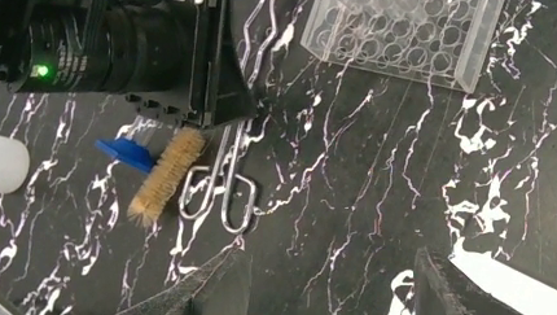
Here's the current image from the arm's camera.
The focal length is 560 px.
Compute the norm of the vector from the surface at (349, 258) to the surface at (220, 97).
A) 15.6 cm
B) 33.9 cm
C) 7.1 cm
A
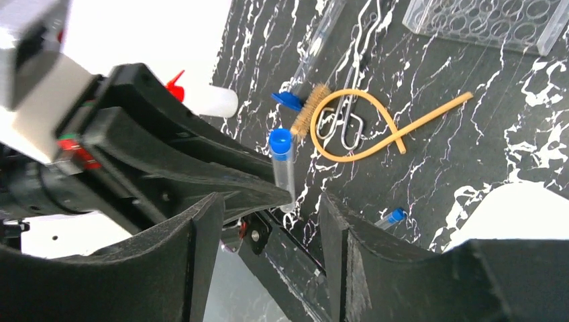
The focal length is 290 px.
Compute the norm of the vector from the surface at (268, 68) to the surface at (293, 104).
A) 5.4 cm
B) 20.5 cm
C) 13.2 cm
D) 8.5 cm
C
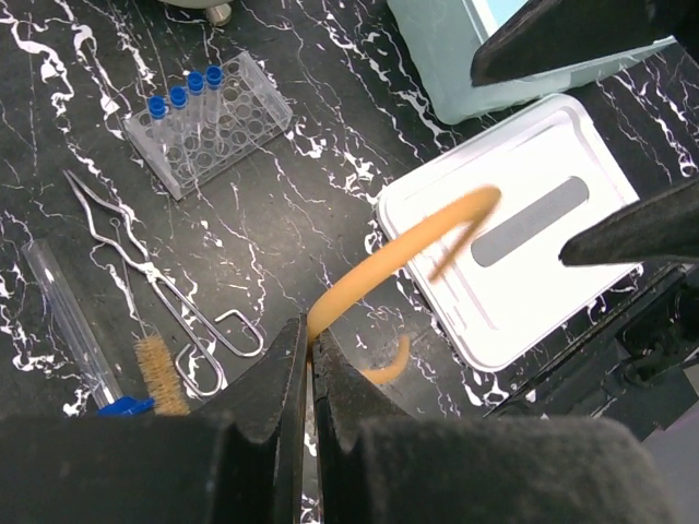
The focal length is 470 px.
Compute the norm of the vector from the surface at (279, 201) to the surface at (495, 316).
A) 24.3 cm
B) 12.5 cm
A
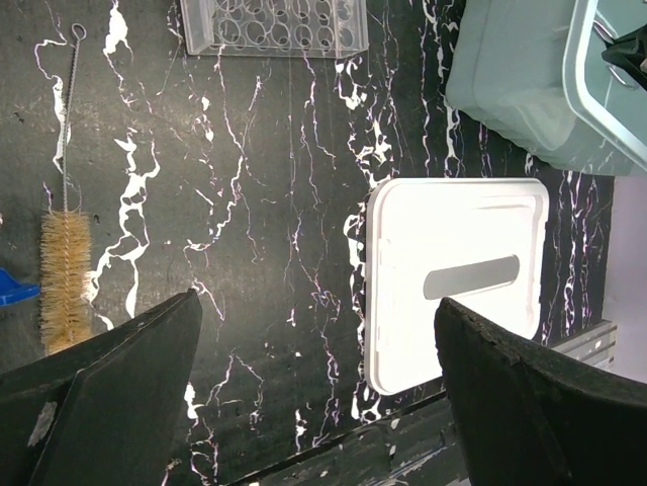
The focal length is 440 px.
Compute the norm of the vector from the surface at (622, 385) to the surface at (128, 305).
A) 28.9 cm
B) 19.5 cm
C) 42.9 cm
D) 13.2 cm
A
